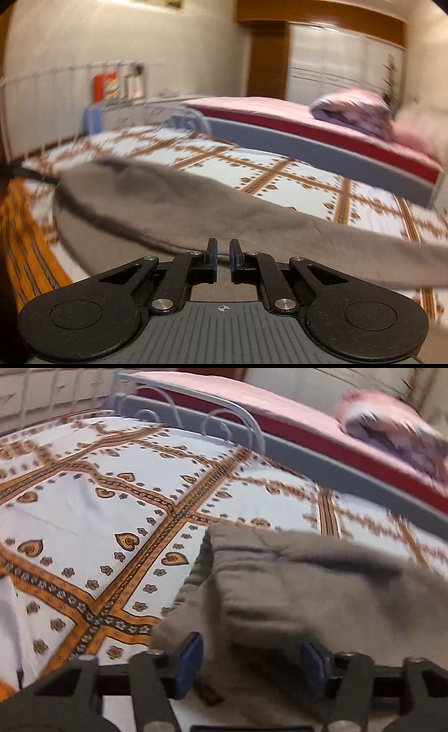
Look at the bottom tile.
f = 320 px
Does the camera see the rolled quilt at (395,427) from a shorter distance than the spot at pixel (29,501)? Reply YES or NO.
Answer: NO
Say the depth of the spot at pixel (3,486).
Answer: Roughly 302 mm.
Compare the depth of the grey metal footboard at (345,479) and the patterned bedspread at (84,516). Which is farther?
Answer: Looks like the grey metal footboard.
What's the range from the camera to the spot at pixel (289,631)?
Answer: 154 mm or so.
